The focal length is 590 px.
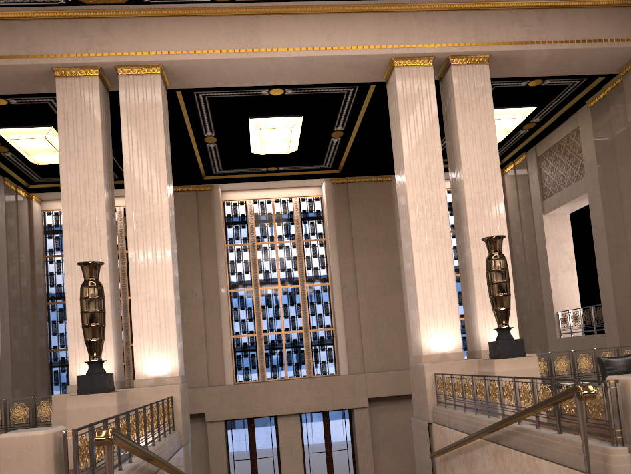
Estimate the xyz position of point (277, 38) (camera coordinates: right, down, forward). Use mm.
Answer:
(-644, -3365, 10568)

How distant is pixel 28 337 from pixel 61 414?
7.43 m

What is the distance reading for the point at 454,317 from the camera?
997 centimetres

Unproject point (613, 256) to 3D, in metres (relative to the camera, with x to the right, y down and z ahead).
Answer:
(6.36, 0.42, 12.55)

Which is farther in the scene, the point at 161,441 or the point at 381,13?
the point at 381,13

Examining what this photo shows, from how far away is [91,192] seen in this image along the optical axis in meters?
9.87

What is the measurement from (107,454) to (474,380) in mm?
5105

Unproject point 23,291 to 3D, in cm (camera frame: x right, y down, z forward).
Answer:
(-761, 142, 1529)

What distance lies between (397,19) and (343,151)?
17.0 ft

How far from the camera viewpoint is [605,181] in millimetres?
12838

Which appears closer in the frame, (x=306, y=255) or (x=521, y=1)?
(x=521, y=1)

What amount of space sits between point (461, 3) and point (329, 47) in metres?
2.51

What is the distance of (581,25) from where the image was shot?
440 inches

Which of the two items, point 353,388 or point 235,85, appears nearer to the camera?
point 235,85

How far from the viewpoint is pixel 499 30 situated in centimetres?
1099

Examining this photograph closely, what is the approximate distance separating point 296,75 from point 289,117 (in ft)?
6.90

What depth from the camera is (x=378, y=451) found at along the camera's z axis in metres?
16.1

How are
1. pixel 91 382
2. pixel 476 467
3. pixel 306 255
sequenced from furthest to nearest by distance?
1. pixel 306 255
2. pixel 91 382
3. pixel 476 467

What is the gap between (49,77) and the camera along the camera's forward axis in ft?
34.6

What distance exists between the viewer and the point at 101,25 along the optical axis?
33.9ft

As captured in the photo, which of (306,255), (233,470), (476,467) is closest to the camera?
(476,467)

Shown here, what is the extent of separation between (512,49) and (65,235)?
8.36 meters

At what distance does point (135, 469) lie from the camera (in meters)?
5.71
